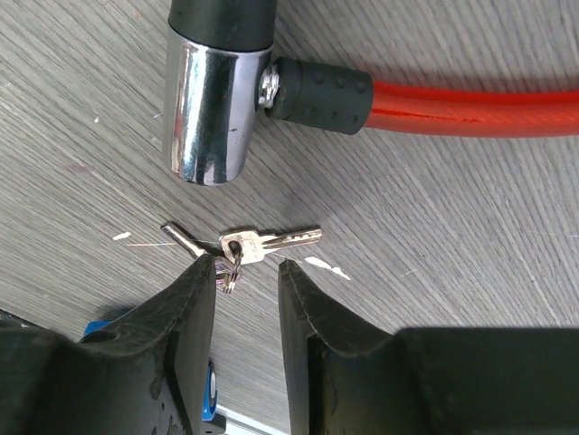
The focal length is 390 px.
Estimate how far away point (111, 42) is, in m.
0.106
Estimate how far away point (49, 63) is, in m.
0.110
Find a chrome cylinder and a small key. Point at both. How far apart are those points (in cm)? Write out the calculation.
Chrome cylinder: at (213, 76), depth ≈ 8.8 cm
Small key: at (258, 244), depth ≈ 16.2 cm
Offset across the image ≈ 4.4 cm
Depth offset = 16.2 - 8.8 = 7.4 cm
Total distance = √(offset across the image² + depth offset²) = √(4.4² + 7.4²) = 8.6 cm
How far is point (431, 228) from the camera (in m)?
0.157
